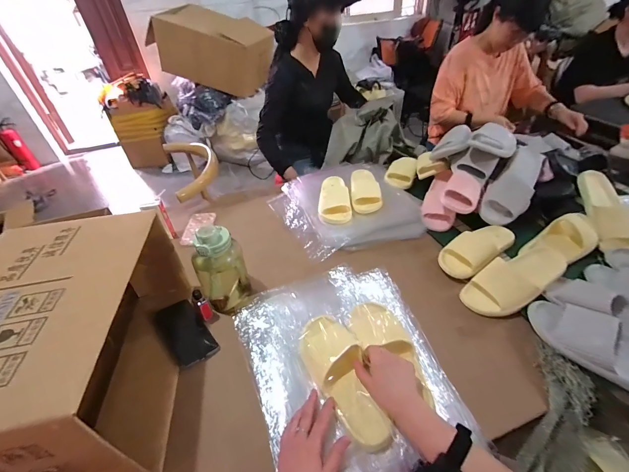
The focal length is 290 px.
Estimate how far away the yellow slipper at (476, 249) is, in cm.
76.2
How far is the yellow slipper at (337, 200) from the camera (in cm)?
98.2
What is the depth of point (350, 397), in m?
0.523
